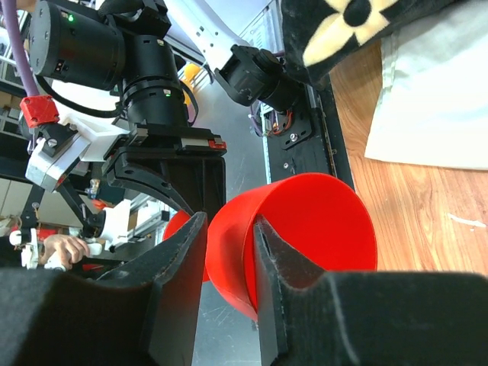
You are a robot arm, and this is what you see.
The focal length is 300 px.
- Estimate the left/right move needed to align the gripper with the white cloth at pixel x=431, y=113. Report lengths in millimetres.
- 223 mm right.
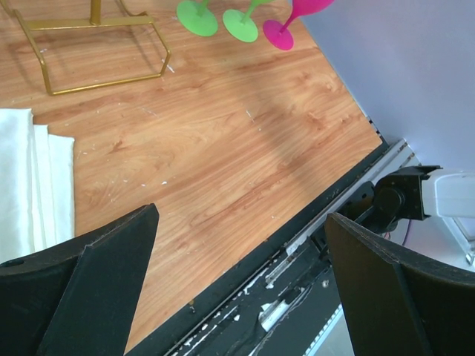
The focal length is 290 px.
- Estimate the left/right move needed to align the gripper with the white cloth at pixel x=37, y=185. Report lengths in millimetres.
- 206 mm left.
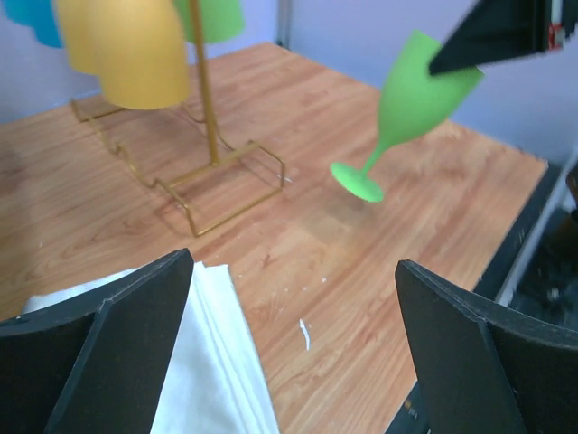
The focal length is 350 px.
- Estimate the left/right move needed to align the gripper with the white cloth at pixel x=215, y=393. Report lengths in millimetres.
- 65 mm left.
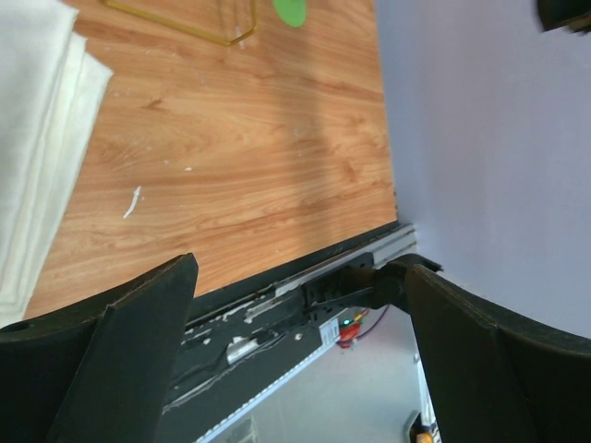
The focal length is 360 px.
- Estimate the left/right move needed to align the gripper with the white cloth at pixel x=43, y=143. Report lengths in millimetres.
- 198 mm left.
